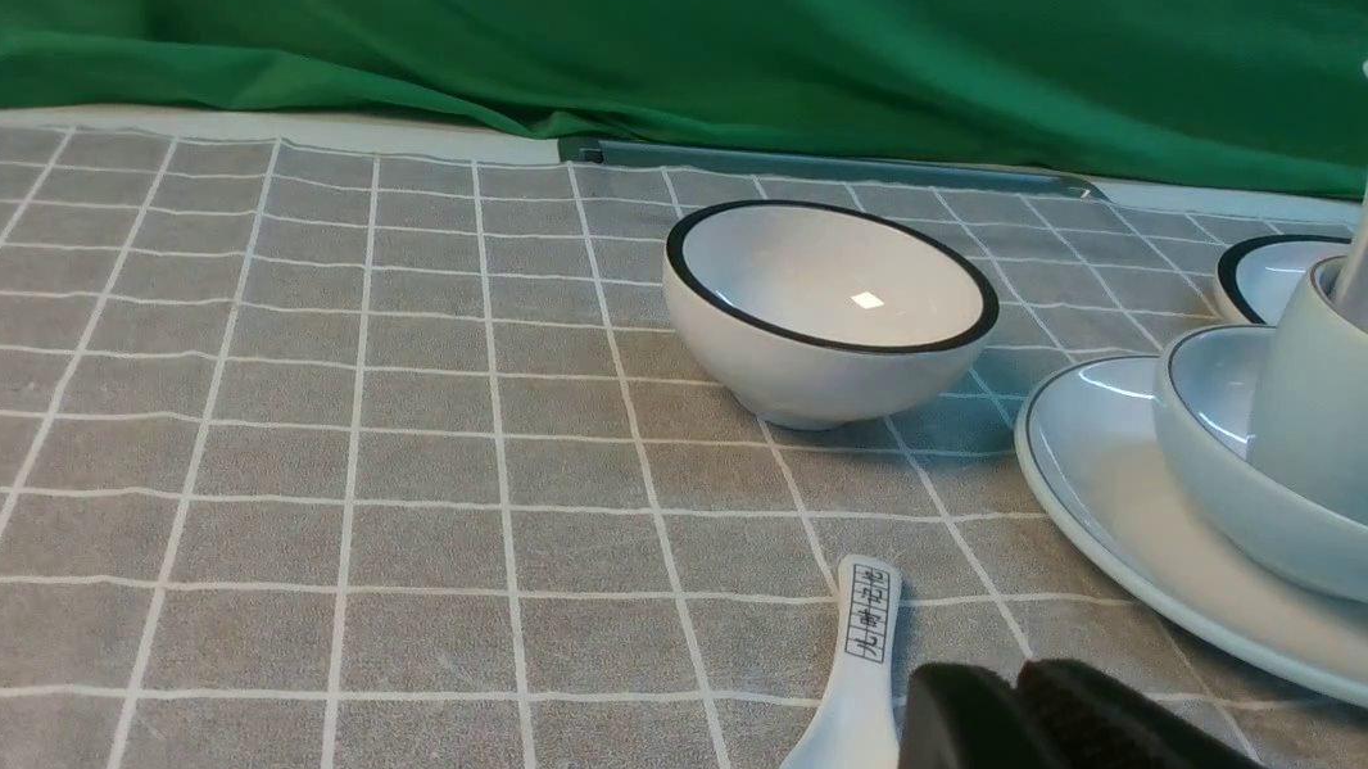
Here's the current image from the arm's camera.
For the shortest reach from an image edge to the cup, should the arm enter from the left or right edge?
right

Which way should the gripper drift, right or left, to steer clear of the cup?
left

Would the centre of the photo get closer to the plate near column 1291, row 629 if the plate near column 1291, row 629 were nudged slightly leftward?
yes

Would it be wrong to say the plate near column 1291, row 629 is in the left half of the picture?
yes

